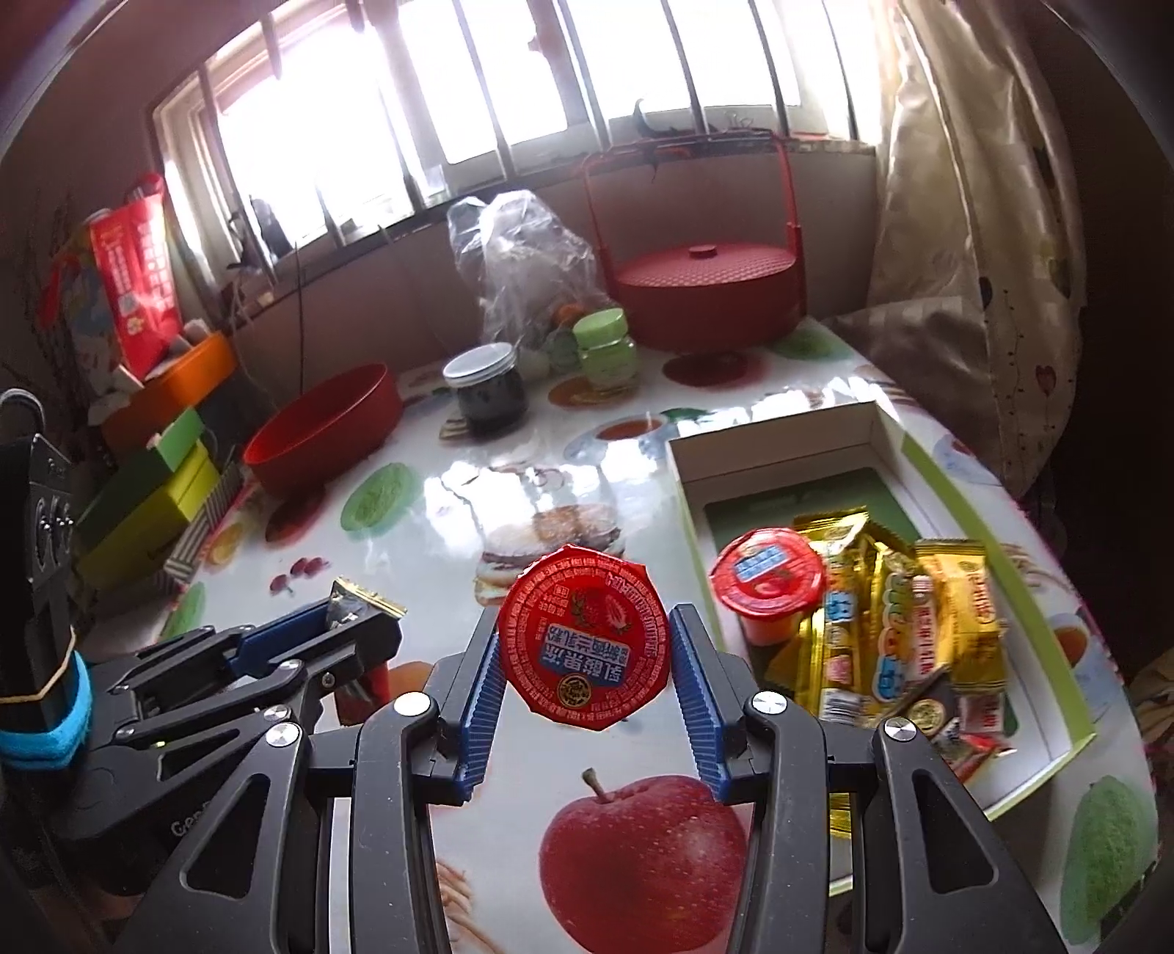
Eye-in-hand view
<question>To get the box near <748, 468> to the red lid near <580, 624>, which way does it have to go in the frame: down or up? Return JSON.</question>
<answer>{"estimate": "down"}</answer>
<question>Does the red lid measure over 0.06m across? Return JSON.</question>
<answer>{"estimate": false}</answer>
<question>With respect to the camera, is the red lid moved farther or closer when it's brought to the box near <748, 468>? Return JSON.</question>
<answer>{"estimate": "farther"}</answer>
